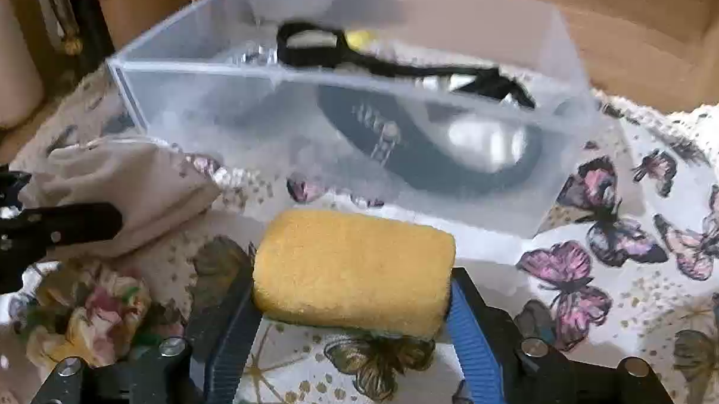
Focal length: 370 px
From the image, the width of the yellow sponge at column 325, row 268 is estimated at 1.4 inches.
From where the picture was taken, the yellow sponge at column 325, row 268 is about 4.1 inches away.
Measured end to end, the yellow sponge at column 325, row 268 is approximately 2.3 inches.
